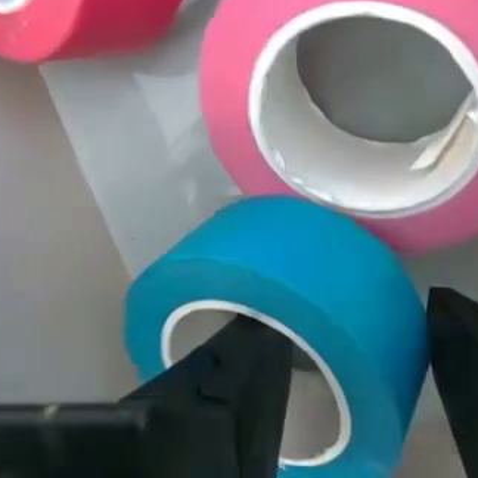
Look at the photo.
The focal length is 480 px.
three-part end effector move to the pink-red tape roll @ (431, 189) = Right by 0.5 inches; up by 1.2 inches; back by 0.4 inches.
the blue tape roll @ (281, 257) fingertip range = 1.3 inches.
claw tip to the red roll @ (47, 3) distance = 3.4 inches.
